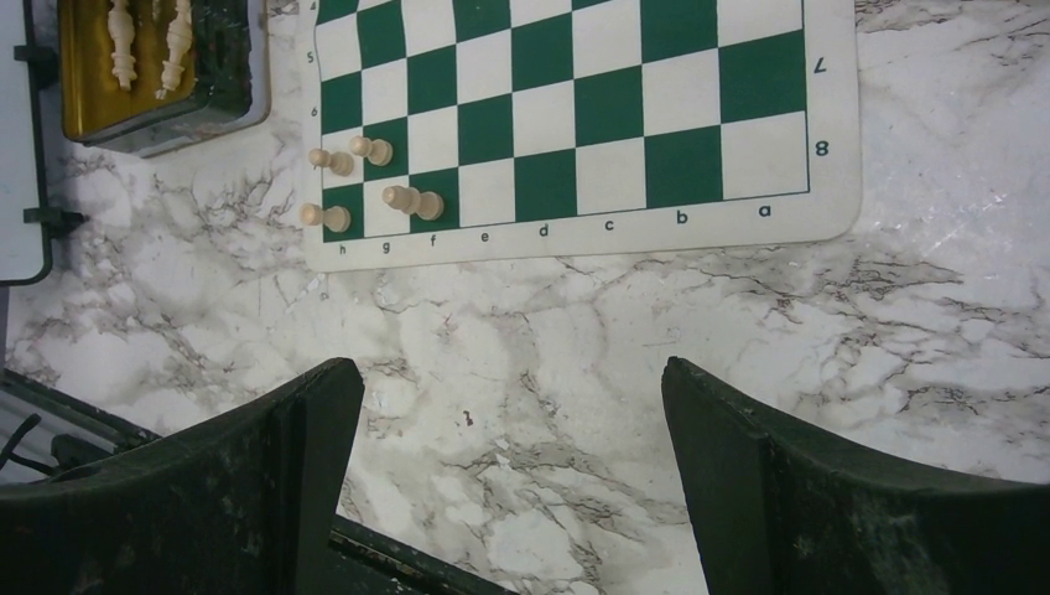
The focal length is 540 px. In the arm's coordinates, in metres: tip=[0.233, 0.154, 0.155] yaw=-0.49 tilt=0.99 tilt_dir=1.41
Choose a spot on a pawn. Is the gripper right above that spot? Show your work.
Pawn: at (365, 148)
Going straight down, the gripper lands at: (642, 347)
Gap right in the image ≈ -0.158 m
Gap up in the image ≈ 0.118 m
Image right, in the arm's axes = (cos(yaw), sin(yaw)) = (cos(-0.49), sin(-0.49)) = (0.882, -0.471)
Image up, in the arm's axes = (-sin(yaw), cos(yaw)) = (0.471, 0.882)
Move = gap right × image right + gap up × image up = -0.158 × (0.882, -0.471) + 0.118 × (0.471, 0.882) = (-0.084, 0.178) m
Target = tip + move = (0.233, 0.154) + (-0.084, 0.178) = (0.149, 0.332) m
Length of the move = √((-0.084)² + 0.178²) = 0.197 m
Lined up (within 0.02 m)? 0.197 ≥ 0.02, so no
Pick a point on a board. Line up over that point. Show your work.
Board: at (611, 127)
Going straight down, the gripper lands at: (642, 347)
Gap right in the image ≈ -0.012 m
Gap up in the image ≈ 0.115 m
Image right, in the arm's axes = (cos(yaw), sin(yaw)) = (cos(-0.49), sin(-0.49)) = (0.882, -0.471)
Image up, in the arm's axes = (-sin(yaw), cos(yaw)) = (0.471, 0.882)
Move = gap right × image right + gap up × image up = -0.012 × (0.882, -0.471) + 0.115 × (0.471, 0.882) = (0.044, 0.107) m
Target = tip + move = (0.233, 0.154) + (0.044, 0.107) = (0.277, 0.261) m
Length of the move = √(0.044² + 0.107²) = 0.116 m
Lined up before the move (within 0.02 m)? 0.116 ≥ 0.02, so no
